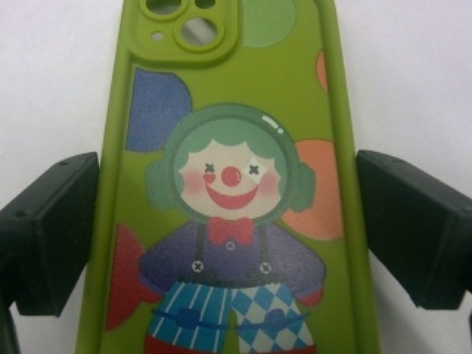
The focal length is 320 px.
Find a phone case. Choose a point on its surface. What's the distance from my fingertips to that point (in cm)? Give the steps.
Where the fingertips would meet: at (228, 195), depth: about 11.2 cm
Phone case: at (227, 272), depth: about 7.6 cm
Ahead = object depth - fingertip depth = 7.6 - 11.2 = -3.6 cm
Right of the fingertips: about -0.3 cm
Down from the fingertips: about 1.6 cm
Distance = sqrt(ahead^2 + right^2 + down^2) = sqrt((-3.6)^2 + (-0.3)^2 + 1.6^2) = 4.0 cm
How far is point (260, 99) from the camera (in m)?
0.091
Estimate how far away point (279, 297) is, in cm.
7.4
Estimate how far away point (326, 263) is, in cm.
7.7
